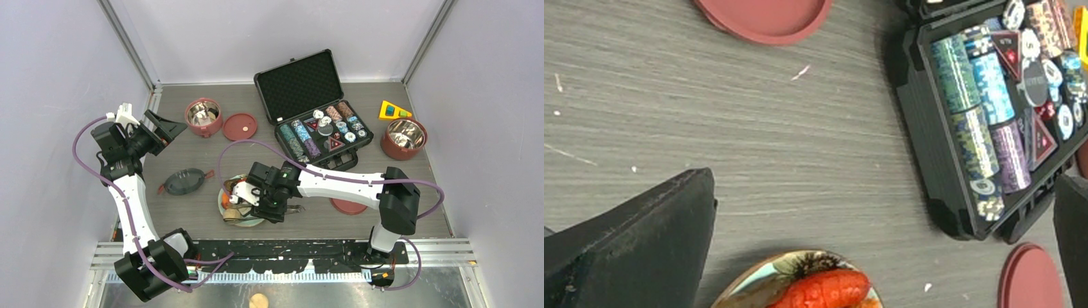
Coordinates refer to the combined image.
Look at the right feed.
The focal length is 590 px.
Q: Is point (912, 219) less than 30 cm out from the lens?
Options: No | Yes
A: No
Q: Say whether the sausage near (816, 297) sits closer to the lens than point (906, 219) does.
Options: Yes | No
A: Yes
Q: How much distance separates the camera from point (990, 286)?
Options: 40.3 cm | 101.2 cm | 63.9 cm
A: 63.9 cm
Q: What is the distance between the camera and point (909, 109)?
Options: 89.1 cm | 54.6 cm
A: 54.6 cm
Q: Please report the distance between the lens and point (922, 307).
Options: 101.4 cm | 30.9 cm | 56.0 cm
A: 56.0 cm
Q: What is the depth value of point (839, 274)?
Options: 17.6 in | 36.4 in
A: 17.6 in
